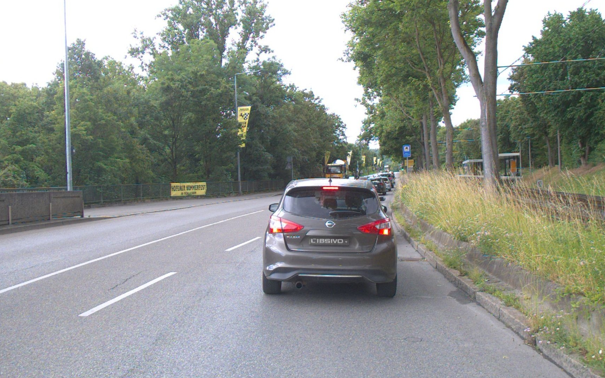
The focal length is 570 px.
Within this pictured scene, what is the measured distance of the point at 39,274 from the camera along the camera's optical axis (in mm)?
9084

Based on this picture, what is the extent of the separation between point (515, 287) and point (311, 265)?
2572mm

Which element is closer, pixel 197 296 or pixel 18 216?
pixel 197 296

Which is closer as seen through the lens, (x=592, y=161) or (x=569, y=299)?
(x=569, y=299)

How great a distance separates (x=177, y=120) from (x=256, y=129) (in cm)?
1822

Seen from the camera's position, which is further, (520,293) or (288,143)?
(288,143)

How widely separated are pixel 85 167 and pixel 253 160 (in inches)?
1156

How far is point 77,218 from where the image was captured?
20406 millimetres

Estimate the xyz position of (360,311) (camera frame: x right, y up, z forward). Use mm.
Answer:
(680, -1372, 6709)

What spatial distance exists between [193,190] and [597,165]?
31.0m

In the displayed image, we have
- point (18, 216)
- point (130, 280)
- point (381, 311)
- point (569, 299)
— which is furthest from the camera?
point (18, 216)

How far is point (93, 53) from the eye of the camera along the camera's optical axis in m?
40.6

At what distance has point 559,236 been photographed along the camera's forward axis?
675cm

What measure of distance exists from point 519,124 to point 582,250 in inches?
2992

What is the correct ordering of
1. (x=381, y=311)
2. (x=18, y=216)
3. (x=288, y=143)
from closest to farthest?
(x=381, y=311)
(x=18, y=216)
(x=288, y=143)

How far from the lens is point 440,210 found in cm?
1201

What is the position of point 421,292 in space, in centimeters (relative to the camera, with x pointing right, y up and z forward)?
(165, -137, 794)

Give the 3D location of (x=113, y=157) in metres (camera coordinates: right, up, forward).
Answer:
(-11.89, 1.89, 35.42)

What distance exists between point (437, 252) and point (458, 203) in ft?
7.22

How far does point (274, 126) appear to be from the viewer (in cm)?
6063

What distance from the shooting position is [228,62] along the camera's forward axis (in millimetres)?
55286

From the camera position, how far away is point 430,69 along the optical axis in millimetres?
26822

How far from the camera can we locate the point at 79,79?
3873 centimetres
